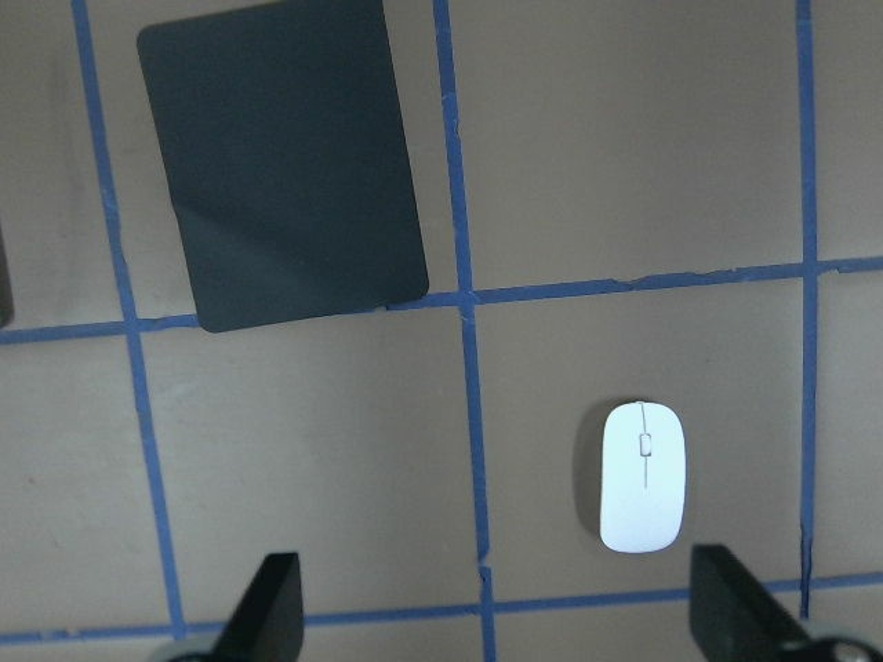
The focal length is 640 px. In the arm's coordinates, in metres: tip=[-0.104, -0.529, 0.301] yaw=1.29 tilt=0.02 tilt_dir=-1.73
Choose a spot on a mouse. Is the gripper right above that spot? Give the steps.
Mouse: pixel (642, 448)
Going straight down, the gripper lands at: (469, 372)
Error right in the image ≈ 0.121 m
Error up in the image ≈ -0.055 m
Image right, in the arm's axes = (cos(yaw), sin(yaw)) = (cos(1.29), sin(1.29)) = (0.277, 0.961)
Image up, in the arm's axes = (-sin(yaw), cos(yaw)) = (-0.961, 0.277)
Move = error right * image right + error up * image up = 0.121 * (0.277, 0.961) + (-0.055) * (-0.961, 0.277) = (0.086, 0.101) m
Target = tip + move = (-0.104, -0.529) + (0.086, 0.101) = (-0.018, -0.428) m
Length of the move = sqrt(0.086^2 + 0.101^2) = 0.133 m
Lined up (within 0.02 m)? 0.133 >= 0.02, so no
